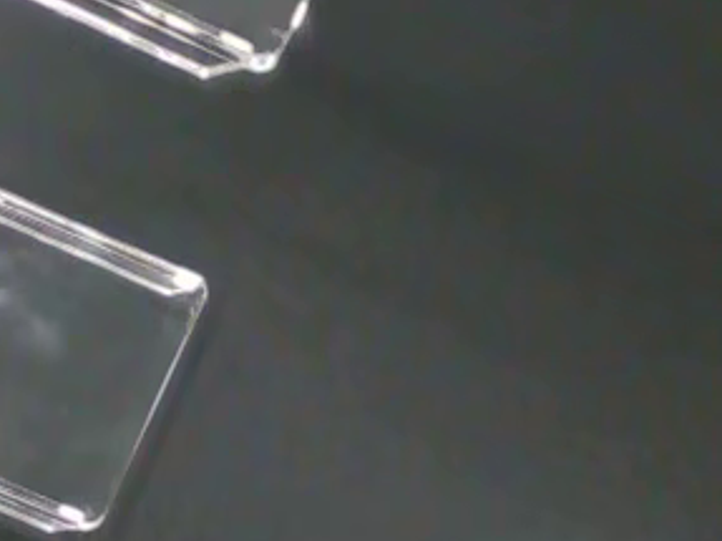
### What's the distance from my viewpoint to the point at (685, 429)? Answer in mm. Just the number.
515

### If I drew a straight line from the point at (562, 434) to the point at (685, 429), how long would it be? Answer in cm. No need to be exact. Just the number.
5

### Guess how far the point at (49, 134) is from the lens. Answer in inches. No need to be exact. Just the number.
20

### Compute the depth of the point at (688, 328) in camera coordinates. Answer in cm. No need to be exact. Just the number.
54

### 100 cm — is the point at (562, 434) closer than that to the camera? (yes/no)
Yes.

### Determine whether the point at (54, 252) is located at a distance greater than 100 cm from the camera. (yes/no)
No.

